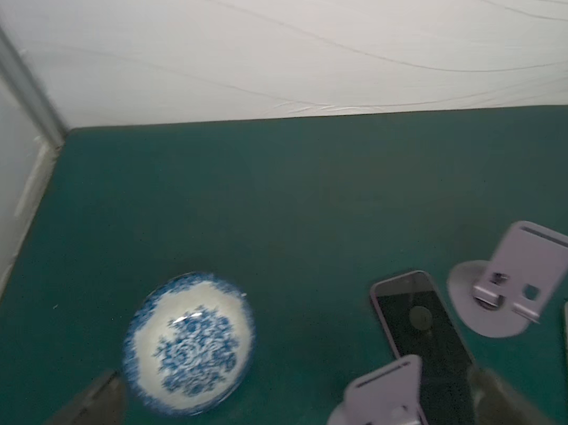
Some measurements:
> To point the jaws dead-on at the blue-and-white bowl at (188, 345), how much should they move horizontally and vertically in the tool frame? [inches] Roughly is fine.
You'd move 4 in to the left and 8 in down.
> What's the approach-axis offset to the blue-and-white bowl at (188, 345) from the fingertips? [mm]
That'd be 192 mm.
